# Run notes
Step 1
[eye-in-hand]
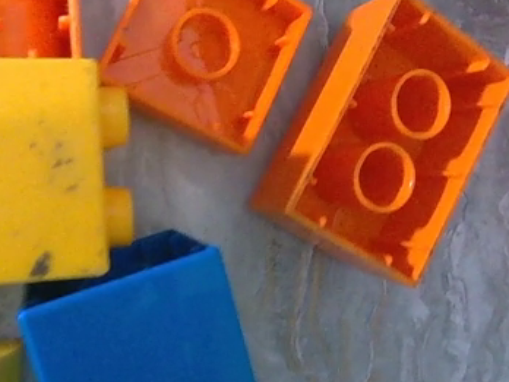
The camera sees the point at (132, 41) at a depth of 104 mm.
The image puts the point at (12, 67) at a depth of 76 mm.
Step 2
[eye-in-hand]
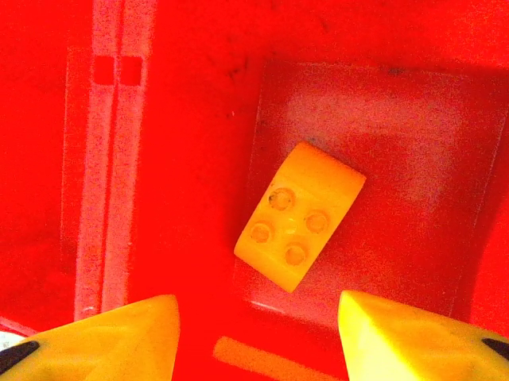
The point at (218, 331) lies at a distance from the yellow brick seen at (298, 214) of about 71 mm.
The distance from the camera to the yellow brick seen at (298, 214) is 122 mm.
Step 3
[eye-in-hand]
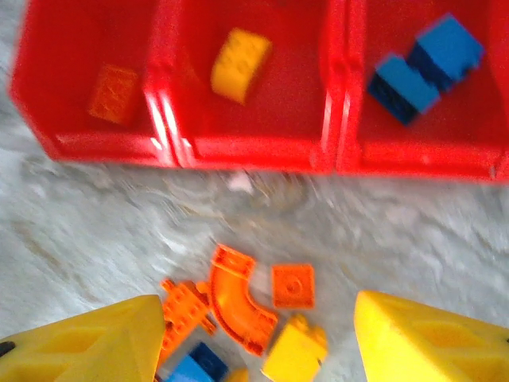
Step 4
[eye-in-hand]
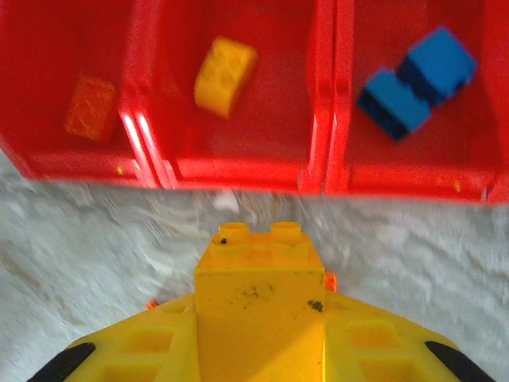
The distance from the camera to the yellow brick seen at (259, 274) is 72 mm.
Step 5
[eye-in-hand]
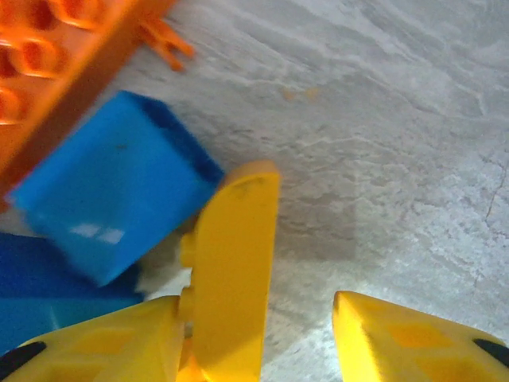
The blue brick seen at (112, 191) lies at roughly 72 mm from the camera.
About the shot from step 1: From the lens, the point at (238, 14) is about 112 mm away.
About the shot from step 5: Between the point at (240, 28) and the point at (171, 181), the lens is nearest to the point at (171, 181).
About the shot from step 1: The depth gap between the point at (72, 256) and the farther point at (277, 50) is 35 mm.
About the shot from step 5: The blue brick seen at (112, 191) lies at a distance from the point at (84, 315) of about 39 mm.
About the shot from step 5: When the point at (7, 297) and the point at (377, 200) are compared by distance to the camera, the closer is the point at (7, 297).
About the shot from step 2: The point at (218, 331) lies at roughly 147 mm from the camera.
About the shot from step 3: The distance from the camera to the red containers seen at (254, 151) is 231 mm.
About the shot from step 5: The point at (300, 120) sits 101 mm from the camera.
